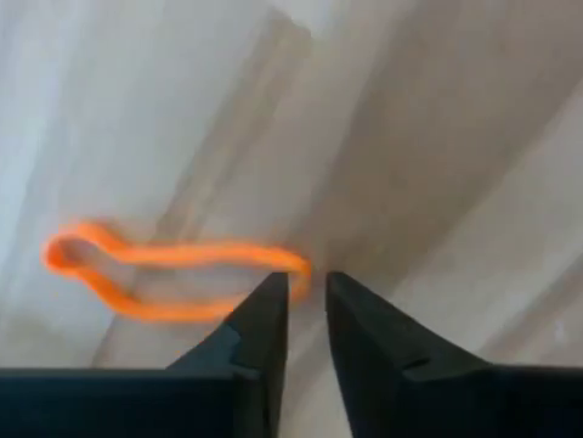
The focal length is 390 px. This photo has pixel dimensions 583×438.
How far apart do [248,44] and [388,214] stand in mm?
55

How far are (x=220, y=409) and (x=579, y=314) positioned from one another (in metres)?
0.115

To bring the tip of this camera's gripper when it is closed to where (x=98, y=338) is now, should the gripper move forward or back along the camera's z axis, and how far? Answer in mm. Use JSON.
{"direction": "forward", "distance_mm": 20}

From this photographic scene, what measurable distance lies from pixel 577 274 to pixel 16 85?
158 millimetres

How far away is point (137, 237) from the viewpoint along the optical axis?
11.5 centimetres

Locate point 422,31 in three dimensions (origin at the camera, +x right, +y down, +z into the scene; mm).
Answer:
(29, -42, 90)

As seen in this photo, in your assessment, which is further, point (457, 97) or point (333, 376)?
point (333, 376)

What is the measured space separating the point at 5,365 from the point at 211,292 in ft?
0.292

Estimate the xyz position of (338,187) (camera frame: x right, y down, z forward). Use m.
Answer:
(0.012, -0.008, 0.104)

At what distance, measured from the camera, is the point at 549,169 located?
9.8 cm

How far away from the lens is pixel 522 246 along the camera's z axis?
106 mm

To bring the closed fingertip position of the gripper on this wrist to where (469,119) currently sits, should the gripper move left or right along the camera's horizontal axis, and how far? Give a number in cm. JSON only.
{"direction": "right", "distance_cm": 3.7}

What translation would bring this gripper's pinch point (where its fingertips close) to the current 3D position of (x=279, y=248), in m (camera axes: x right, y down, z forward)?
(-0.009, -0.012, 0.002)

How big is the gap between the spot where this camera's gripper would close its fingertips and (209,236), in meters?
0.033

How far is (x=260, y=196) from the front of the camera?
107 mm

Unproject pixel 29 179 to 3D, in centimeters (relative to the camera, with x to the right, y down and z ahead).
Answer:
(-7.6, -1.2, 11.1)

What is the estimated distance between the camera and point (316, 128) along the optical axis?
0.099 metres

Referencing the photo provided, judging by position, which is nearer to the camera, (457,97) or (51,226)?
(457,97)

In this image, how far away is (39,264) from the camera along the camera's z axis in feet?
0.398

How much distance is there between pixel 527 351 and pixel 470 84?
7.9cm

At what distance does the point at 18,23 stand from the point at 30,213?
0.171ft

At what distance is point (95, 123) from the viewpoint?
0.339 ft

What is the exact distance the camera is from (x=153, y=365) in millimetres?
132

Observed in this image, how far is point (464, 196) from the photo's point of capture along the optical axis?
0.102m
